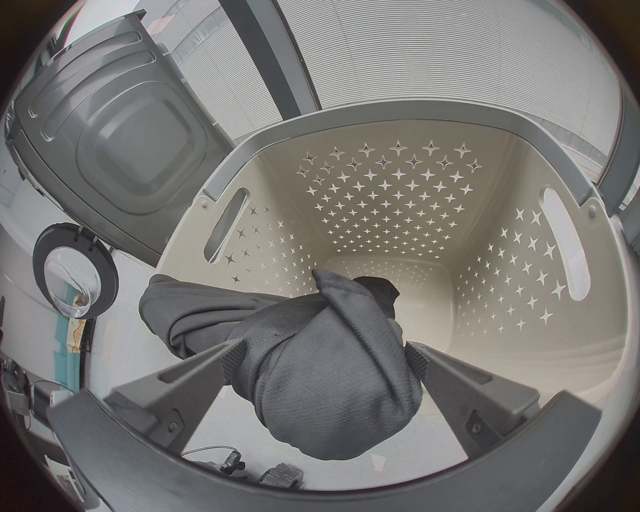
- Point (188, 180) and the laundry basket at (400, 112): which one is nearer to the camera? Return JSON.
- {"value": "laundry basket at (400, 112)"}
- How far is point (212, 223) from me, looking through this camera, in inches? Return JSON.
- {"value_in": 7.4}
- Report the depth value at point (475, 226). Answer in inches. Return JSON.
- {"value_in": 8.7}
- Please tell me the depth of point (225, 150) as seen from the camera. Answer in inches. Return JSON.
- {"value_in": 16.1}
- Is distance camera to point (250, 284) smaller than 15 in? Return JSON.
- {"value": true}
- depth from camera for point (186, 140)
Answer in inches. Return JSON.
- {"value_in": 11.8}
